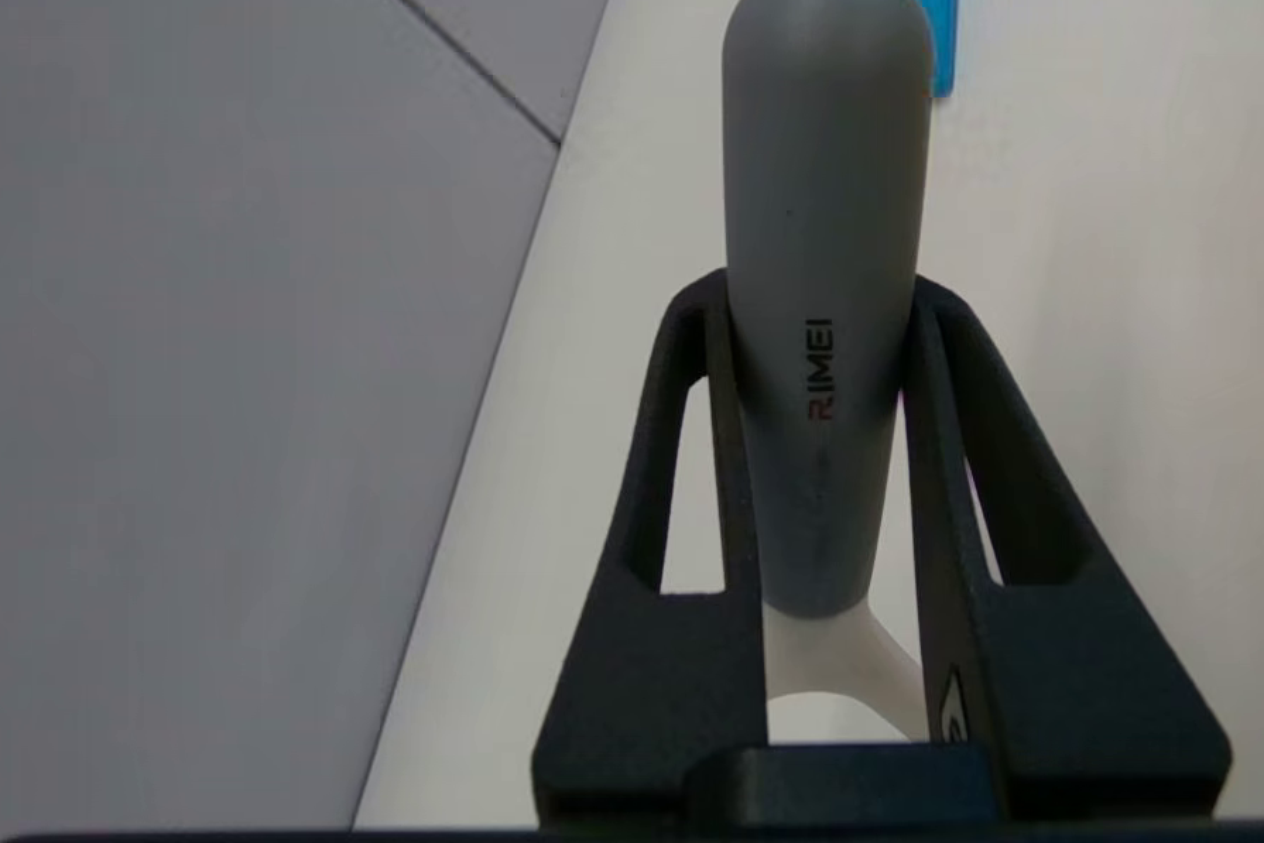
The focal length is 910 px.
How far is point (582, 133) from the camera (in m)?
0.362
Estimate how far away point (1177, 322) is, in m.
0.243
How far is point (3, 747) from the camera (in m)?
0.202
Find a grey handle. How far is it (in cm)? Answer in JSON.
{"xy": [826, 43], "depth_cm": 9.0}
